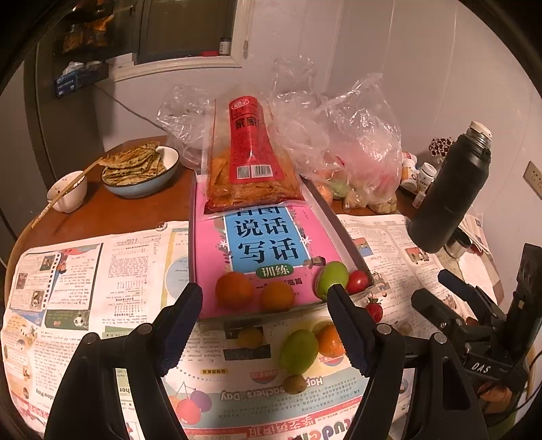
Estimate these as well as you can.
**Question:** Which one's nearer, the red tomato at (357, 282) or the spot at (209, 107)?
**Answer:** red tomato at (357, 282)

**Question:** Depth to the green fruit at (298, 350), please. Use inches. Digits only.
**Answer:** 7.1

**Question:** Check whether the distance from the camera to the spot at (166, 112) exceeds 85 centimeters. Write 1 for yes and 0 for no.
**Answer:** 0

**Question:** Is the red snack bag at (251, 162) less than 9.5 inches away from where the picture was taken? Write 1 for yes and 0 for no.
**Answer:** 0

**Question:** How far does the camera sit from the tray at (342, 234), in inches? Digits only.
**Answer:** 12.4

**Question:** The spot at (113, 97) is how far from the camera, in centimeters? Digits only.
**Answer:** 78.1

